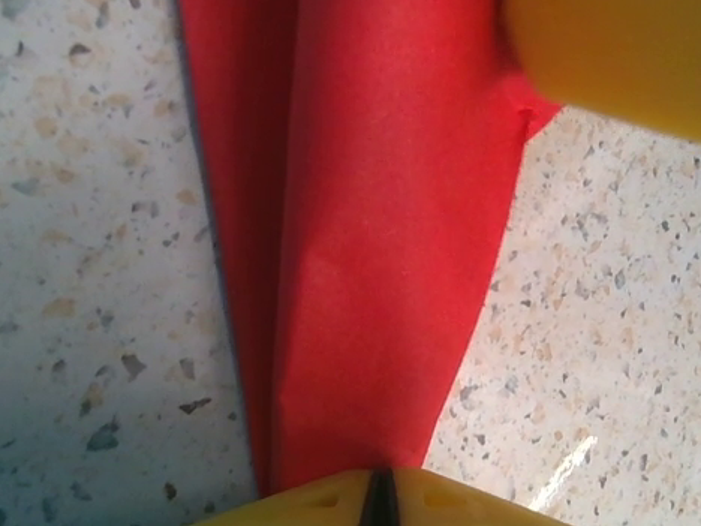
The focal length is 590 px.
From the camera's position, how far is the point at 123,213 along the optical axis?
7.7 centimetres

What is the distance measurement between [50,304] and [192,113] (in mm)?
31

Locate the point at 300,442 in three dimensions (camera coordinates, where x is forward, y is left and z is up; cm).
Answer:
(8.4, 0.7, -2.6)

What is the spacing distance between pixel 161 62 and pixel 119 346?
38 millimetres

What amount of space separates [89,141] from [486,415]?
0.077 m

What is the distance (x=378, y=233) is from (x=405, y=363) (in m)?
0.021

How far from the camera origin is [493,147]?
93 millimetres

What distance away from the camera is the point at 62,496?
74 mm

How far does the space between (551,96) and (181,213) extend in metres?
0.055

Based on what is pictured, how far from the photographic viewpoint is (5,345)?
0.072 m

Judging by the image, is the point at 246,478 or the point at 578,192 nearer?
the point at 246,478

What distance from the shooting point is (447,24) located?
0.276ft

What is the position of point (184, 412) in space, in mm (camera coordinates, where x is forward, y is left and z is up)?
(81, 23, -21)

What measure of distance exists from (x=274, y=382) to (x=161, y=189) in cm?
3.1

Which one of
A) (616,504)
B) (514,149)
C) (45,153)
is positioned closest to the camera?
(45,153)

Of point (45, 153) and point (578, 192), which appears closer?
point (45, 153)

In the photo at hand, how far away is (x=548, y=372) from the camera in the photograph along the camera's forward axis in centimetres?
11.0

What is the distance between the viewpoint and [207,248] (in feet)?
0.269

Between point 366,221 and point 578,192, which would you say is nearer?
point 366,221

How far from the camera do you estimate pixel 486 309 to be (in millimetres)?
103

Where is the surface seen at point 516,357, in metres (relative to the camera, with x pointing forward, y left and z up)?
(0.106, -0.031, -0.017)

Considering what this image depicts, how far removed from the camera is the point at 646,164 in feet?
0.395

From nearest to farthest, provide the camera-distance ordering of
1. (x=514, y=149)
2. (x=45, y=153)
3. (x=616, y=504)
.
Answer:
(x=45, y=153)
(x=514, y=149)
(x=616, y=504)
